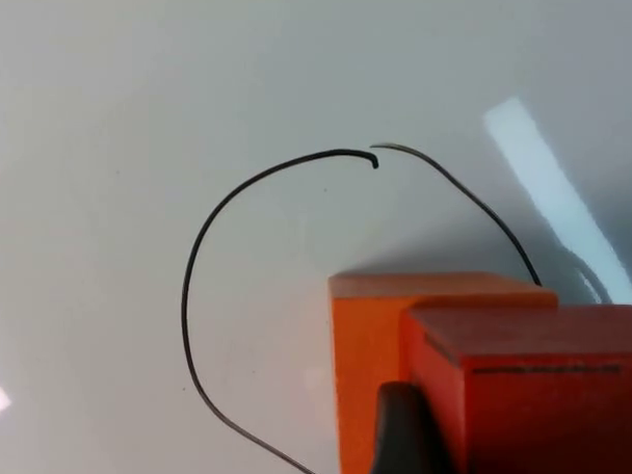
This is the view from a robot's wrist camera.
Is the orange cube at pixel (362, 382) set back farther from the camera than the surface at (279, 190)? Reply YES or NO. NO
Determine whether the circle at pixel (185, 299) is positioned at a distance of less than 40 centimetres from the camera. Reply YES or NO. YES
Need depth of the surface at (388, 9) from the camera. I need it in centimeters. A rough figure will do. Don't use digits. nineteen centimetres
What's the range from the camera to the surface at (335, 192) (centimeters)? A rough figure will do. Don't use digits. nineteen centimetres
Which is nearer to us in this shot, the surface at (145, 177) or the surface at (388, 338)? the surface at (388, 338)
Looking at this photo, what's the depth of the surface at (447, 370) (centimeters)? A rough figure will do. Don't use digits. ten centimetres
